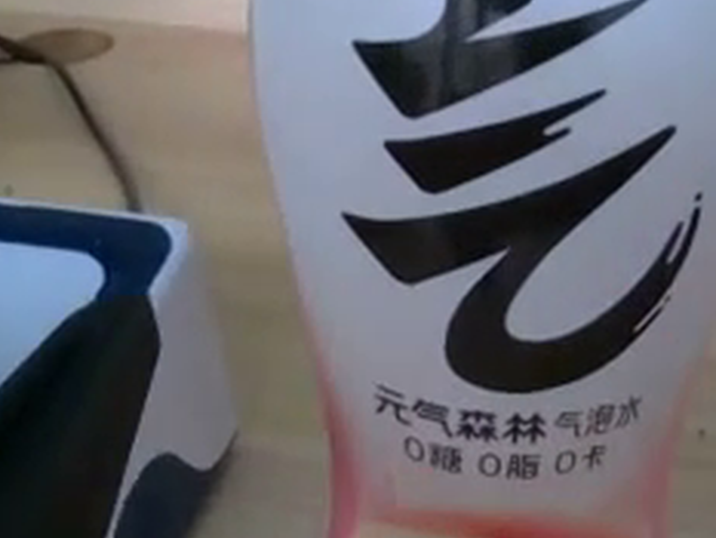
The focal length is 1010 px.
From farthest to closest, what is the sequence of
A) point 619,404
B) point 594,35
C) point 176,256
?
point 176,256 > point 619,404 > point 594,35

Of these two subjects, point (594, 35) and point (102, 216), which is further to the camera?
point (102, 216)

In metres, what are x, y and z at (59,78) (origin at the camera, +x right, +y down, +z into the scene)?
(-0.134, -0.086, 0.491)

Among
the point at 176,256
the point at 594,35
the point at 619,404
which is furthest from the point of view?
the point at 176,256

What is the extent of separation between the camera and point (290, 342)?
12.31 inches

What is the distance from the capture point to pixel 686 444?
264 mm

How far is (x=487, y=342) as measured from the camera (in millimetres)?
112

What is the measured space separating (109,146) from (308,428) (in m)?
0.196

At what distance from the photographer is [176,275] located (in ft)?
0.755

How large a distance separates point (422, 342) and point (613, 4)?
1.69 inches

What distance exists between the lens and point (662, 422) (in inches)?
5.11

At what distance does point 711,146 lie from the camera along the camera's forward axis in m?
0.100

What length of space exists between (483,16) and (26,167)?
35.7cm

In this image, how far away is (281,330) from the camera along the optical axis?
318 millimetres

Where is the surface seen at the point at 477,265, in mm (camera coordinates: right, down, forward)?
(13, 0, 105)

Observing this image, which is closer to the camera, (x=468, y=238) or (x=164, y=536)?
(x=468, y=238)

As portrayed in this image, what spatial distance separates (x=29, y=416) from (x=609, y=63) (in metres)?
0.063

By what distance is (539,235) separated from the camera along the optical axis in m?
0.102

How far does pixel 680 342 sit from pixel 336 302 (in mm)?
42

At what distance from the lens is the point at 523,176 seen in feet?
0.322

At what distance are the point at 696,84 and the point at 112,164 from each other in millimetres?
345

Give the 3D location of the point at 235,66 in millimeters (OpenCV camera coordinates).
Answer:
(-55, -94, 491)

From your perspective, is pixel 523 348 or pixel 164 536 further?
pixel 164 536
